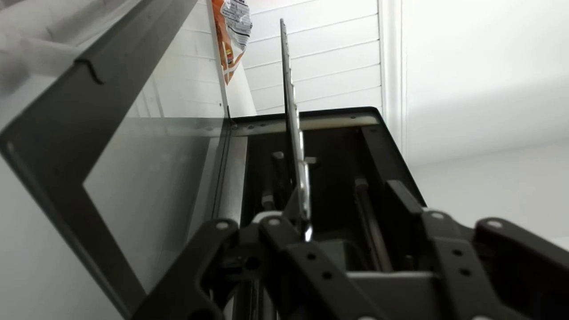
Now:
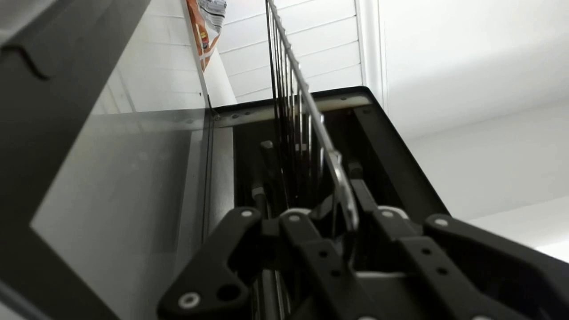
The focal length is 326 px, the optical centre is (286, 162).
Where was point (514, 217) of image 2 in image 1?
hidden
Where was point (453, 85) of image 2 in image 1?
[473, 112]
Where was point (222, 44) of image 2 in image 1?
[248, 60]
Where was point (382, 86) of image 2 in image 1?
[401, 109]
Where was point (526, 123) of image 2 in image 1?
[548, 156]
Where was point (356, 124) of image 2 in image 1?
[363, 142]
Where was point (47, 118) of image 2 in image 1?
[99, 111]
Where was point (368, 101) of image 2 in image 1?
[376, 121]
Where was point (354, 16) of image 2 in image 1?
[377, 40]
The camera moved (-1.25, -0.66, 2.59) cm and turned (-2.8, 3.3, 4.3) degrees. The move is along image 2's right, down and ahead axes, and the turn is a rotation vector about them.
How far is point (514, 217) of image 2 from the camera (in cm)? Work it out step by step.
In image 1: hidden, so can't triangulate
Depth ≈ 102.9 cm
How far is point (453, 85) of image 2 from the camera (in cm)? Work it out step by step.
In image 1: (473, 112)
Lens distortion: small
With the camera's turn undone = (473, 112) rotated by (2.8, -3.3, -4.3) degrees = (446, 84)
Disparity in x = 446 − 453 = -7 px, too small to triangulate
Depth ≈ 120.6 cm
